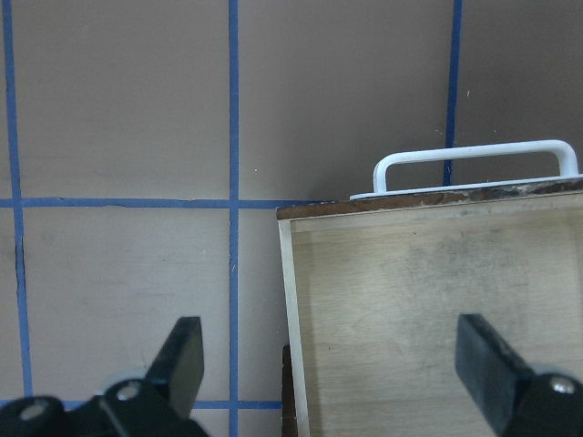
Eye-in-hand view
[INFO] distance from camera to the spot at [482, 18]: 46.3 centimeters
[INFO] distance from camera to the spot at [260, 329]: 49.2 centimeters
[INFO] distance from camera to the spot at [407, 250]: 37.4 centimeters
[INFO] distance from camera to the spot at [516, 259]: 37.6 centimeters
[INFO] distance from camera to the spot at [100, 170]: 46.8 centimeters
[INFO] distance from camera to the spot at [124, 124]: 46.4 centimeters
